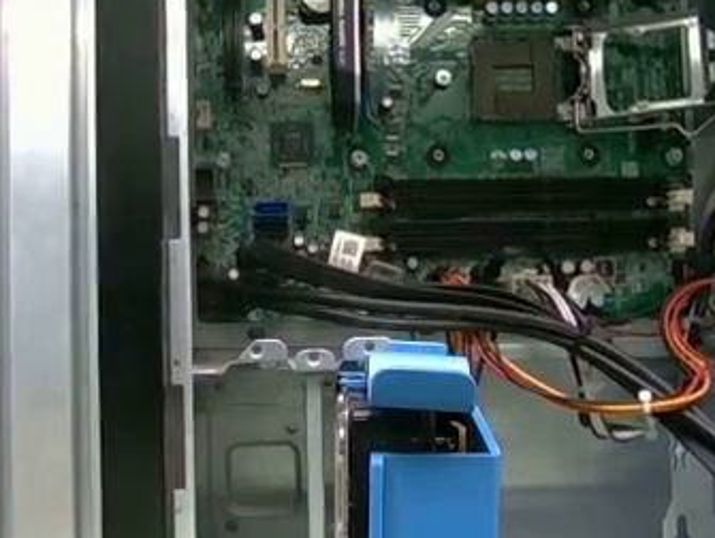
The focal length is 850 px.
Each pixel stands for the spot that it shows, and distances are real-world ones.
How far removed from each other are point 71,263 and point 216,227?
0.078 metres

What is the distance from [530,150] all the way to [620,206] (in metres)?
0.052

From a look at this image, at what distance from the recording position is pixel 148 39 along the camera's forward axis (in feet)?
0.850

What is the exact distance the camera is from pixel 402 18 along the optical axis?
425mm

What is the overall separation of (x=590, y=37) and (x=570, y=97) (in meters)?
0.031

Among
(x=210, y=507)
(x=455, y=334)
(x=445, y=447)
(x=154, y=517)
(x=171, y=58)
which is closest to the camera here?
(x=445, y=447)

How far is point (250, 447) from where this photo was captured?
0.414m

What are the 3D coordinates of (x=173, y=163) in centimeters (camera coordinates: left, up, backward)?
(5.6, 3.2, -26.0)

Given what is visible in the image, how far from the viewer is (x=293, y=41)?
1.370ft

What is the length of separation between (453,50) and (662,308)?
0.161m

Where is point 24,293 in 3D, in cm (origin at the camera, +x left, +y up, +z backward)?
(16.6, -1.2, -42.0)

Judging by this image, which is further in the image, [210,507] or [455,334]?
[210,507]

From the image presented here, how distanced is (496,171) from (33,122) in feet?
0.763

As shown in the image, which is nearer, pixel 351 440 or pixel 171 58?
pixel 351 440

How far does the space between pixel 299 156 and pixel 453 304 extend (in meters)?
0.118

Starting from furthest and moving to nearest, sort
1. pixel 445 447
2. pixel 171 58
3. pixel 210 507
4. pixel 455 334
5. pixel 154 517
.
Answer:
pixel 210 507
pixel 455 334
pixel 171 58
pixel 154 517
pixel 445 447

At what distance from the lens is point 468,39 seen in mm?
425

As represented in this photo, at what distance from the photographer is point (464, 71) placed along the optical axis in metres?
0.423

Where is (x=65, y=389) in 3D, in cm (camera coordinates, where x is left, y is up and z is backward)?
(14.5, -6.0, -41.5)

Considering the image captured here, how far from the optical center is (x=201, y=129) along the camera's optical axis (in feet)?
1.359

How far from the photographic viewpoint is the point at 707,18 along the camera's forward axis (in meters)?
0.417

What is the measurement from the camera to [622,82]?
1.396ft
